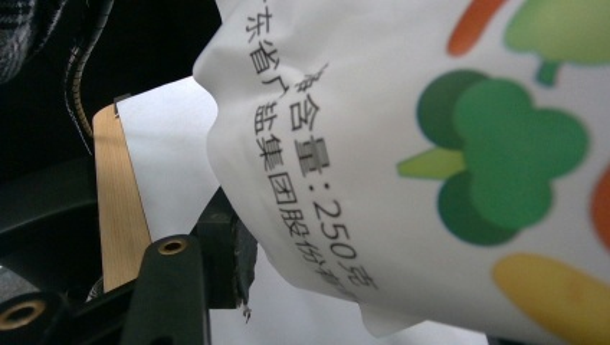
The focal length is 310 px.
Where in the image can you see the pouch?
(432, 157)

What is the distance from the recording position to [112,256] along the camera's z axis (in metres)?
0.219

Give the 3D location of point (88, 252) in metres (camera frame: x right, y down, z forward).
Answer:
(-0.229, 0.085, 0.328)

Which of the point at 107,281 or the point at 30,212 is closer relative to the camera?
the point at 107,281

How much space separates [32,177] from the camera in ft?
1.066

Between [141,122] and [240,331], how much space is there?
0.804ft

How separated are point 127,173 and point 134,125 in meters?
0.054

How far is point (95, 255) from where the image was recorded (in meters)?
0.333

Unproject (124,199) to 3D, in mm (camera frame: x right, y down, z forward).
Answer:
(-151, 23, 261)

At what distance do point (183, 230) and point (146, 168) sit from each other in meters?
0.086

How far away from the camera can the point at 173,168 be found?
24.9 cm

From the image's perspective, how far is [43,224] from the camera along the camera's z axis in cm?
28.5

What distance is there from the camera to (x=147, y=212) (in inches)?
8.70

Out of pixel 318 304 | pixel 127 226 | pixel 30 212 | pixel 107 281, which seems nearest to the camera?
pixel 318 304

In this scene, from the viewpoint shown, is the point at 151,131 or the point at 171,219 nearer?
the point at 171,219

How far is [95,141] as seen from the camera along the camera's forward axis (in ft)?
1.122

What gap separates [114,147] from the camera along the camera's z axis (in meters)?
0.323

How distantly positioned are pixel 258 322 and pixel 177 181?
131 millimetres
